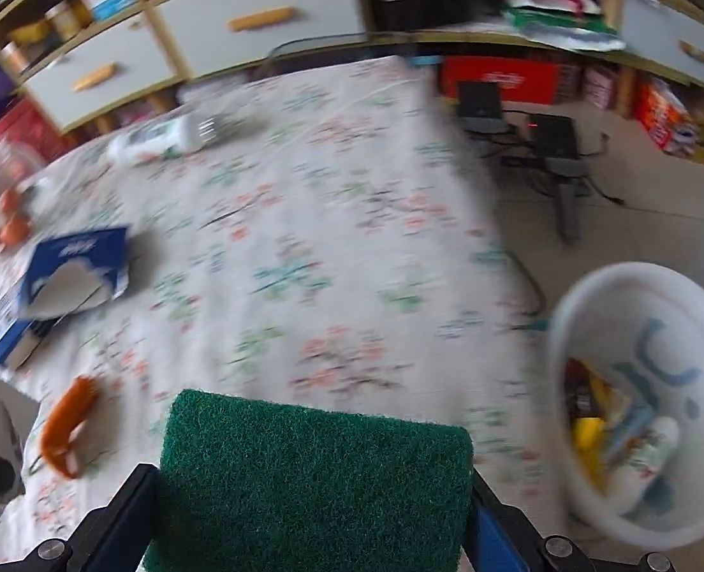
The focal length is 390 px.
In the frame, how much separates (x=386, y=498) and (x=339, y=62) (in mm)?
884

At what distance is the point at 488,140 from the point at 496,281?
0.53m

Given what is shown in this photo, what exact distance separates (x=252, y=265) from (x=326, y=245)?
5.0 centimetres

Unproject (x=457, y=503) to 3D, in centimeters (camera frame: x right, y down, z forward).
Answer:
(2.8, 5.3, 8.5)

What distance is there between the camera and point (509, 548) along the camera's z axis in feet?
0.22

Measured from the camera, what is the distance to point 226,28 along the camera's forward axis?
628 millimetres

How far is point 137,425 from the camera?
0.662 ft

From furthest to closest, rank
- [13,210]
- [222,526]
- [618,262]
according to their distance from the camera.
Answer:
[618,262] → [13,210] → [222,526]

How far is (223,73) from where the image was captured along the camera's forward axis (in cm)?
72.3

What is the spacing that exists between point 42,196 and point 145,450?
14.61 inches

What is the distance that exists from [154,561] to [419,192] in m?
0.25

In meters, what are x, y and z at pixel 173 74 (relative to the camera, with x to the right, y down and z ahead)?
(-0.364, -0.486, 0.710)

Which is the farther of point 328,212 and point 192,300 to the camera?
point 328,212

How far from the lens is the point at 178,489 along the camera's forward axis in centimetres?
8.8

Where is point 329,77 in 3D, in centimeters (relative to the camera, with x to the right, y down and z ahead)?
(-1.7, -21.8, 36.7)

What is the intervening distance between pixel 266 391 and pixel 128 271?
16.1 centimetres

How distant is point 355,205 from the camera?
26.5 centimetres

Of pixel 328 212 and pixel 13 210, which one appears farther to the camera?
pixel 13 210

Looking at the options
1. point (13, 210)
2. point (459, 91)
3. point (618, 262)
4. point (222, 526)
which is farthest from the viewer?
point (459, 91)

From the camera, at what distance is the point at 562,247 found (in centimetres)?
60.7

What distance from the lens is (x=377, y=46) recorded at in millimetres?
720

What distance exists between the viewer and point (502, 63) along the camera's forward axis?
2.494 ft
